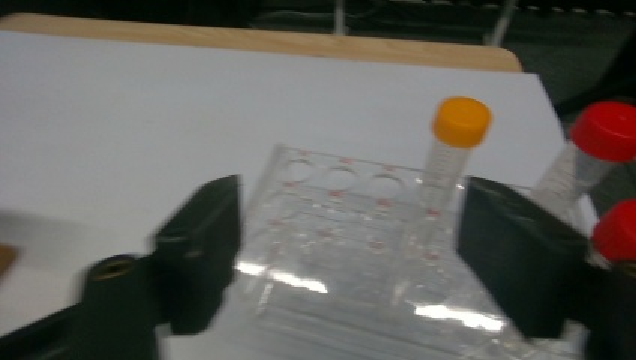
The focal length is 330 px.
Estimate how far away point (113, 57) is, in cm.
40.9
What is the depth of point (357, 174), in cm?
17.6
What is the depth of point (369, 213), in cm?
16.0
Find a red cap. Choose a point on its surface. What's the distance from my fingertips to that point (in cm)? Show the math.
Where the fingertips would meet: at (343, 198), depth ≈ 11.2 cm
Red cap: at (603, 128), depth ≈ 11.0 cm
Ahead = object depth − fingertip depth = 11.0 − 11.2 = -0.2 cm
Right of the fingertips ≈ 8.9 cm
Down from the fingertips ≈ -2.4 cm
Total distance = √(ahead² + right² + down²) = √((-0.2)² + 8.9² + (-2.4)²) = 9.2 cm
